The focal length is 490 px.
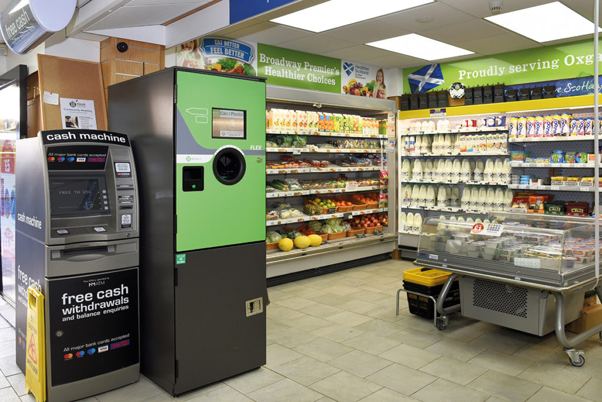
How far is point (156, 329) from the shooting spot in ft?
11.9

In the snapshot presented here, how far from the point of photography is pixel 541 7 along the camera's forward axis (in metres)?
5.39

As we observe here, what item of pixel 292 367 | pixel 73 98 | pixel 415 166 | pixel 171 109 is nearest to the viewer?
pixel 171 109

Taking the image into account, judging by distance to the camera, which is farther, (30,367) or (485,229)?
(485,229)

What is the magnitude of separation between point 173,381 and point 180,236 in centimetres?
103

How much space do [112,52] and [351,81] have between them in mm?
4295

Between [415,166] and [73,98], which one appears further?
[415,166]

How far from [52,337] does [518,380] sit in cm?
339

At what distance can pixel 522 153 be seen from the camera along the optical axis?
679cm

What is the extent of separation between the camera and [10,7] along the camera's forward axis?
383 centimetres

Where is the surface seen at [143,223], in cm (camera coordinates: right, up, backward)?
(-121, -18, -372)

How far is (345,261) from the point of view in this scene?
24.7 feet

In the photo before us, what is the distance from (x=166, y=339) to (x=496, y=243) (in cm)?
291

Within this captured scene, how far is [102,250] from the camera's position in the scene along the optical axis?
11.4 feet

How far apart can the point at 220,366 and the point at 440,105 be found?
19.6ft

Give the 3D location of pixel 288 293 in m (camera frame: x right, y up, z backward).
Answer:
(-0.16, -1.17, -6.12)

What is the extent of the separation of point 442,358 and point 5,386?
344cm

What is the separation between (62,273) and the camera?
3.27m

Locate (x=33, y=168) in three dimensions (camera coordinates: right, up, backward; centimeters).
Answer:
(-193, 23, -350)

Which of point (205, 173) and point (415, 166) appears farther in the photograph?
point (415, 166)

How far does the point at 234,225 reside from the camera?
3689mm

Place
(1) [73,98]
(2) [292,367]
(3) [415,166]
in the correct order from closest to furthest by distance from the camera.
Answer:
(2) [292,367], (1) [73,98], (3) [415,166]

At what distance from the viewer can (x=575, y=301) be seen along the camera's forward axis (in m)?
4.29
